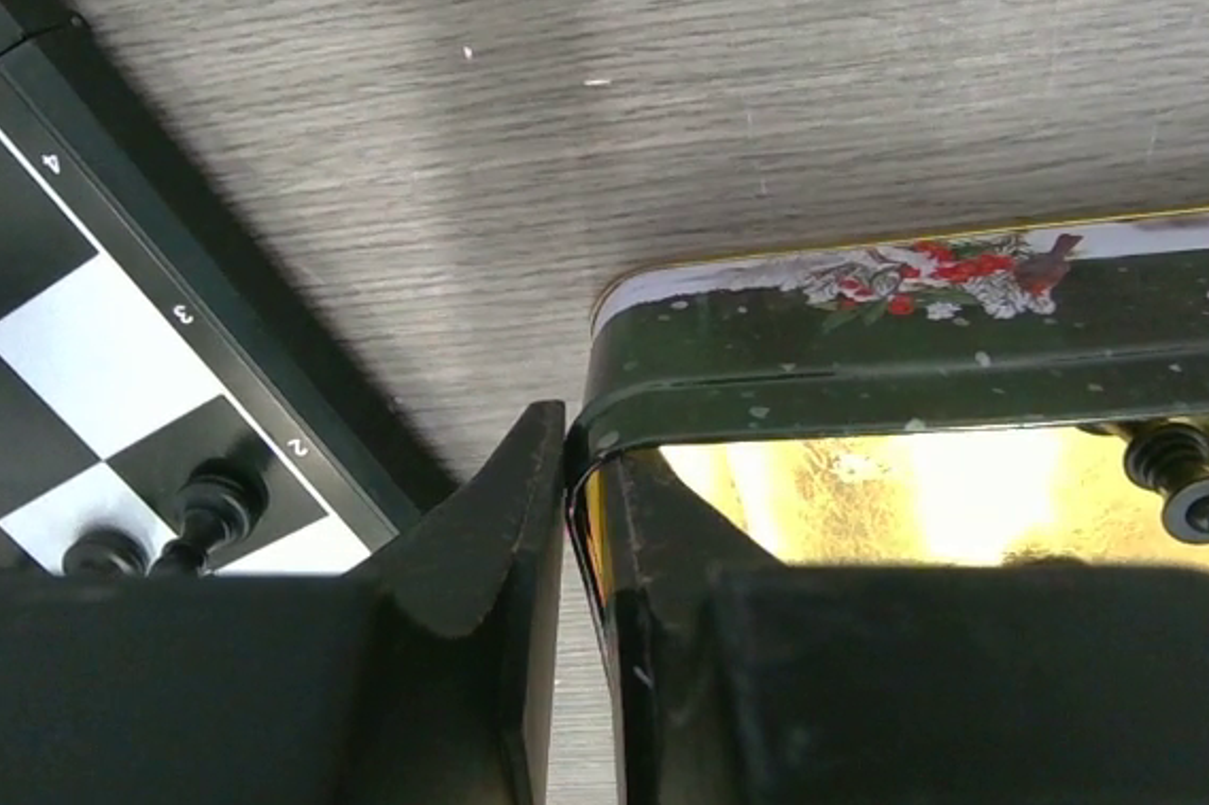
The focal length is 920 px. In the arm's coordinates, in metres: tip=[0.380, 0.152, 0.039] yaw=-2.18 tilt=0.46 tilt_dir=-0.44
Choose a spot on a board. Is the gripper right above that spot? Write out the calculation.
Board: at (9, 332)
Where the gripper would land: (577, 424)
Offset right in the picture ≈ -0.103 m
Offset up in the picture ≈ 0.008 m
Picture right, in the arm's axes = (cos(yaw), sin(yaw)) = (cos(-2.18), sin(-2.18)) = (-0.572, -0.820)
Picture up, in the arm's axes = (-sin(yaw), cos(yaw)) = (0.820, -0.572)
Move = offset right × picture right + offset up × picture up = -0.103 × (-0.572, -0.820) + 0.008 × (0.820, -0.572) = (0.065, 0.080) m
New position = tip + move = (0.380, 0.152) + (0.065, 0.080) = (0.445, 0.232) m
Distance to move = √(0.065² + 0.080²) = 0.103 m
Lined up (within 0.02 m)? 0.103 ≥ 0.02, so no
